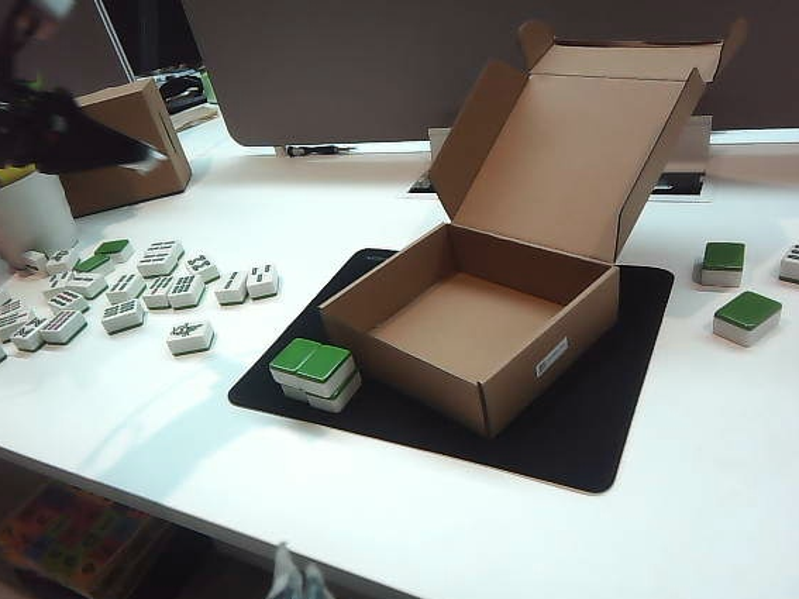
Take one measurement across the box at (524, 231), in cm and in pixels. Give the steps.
True size ≈ 41.9 cm
Opposite edges: (411, 395), (655, 43)
Size in the image = √((655 - 411)² + (395 - 43)²) = 428 px
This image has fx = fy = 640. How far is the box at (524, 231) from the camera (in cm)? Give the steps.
Distance = focal length × true size / size in the image = 640 × 41.9 / 428 = 62.7 cm
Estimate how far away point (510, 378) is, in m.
0.496
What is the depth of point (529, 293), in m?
0.646
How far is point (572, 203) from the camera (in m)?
0.603
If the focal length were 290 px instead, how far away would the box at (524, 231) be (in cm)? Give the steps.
Distance = focal length × true size / size in the image = 290 × 41.9 / 428 = 28.4 cm
